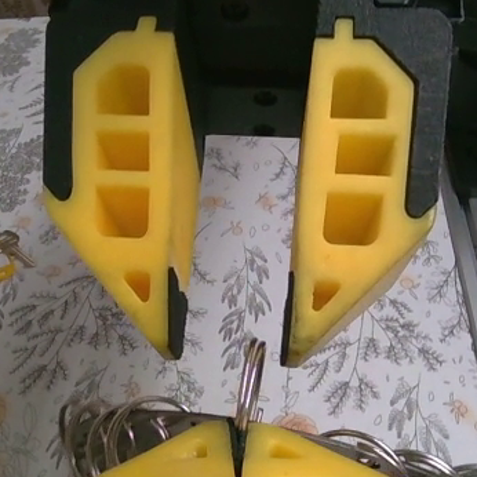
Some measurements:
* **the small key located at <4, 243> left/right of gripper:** left
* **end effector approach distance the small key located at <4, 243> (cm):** 34
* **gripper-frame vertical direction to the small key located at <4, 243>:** down
